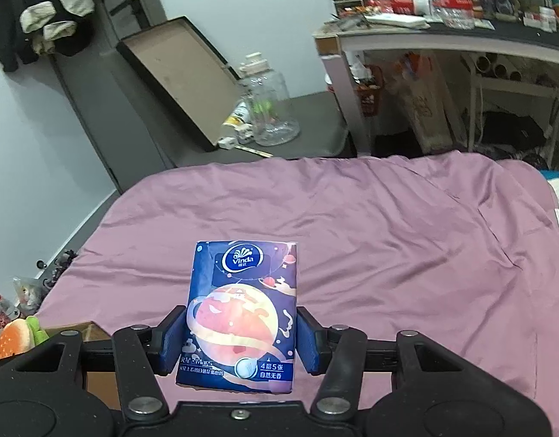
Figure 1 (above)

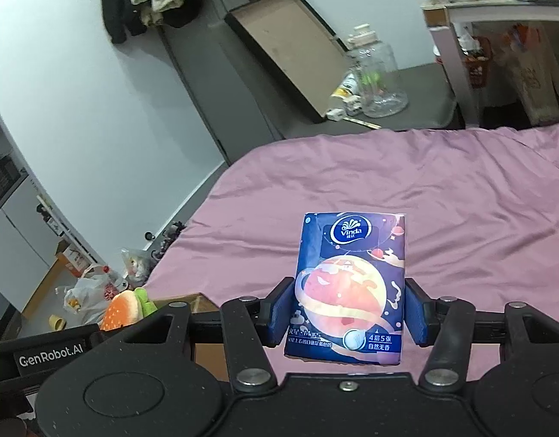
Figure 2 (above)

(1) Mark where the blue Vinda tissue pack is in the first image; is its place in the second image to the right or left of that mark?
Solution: right
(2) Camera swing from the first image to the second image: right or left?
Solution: left
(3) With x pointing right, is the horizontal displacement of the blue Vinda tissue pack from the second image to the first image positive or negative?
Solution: negative
